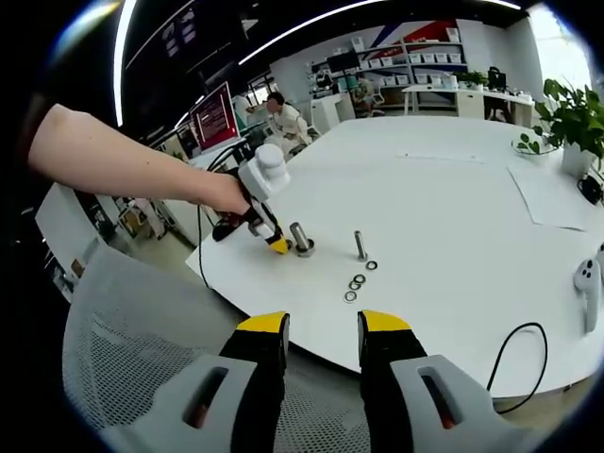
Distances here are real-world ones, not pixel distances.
Now find how far the point at (x=334, y=84) is from the point at (x=185, y=137). 13.5 ft.
So how far away from us is the point at (x=296, y=76) in this picture? 14.2 ft.
checking depth order, the point at (x=334, y=84) or the point at (x=434, y=210) nearer the camera? The point at (x=434, y=210).
Can you tell how far the point at (x=366, y=227) is from the camera? 1.2 ft.
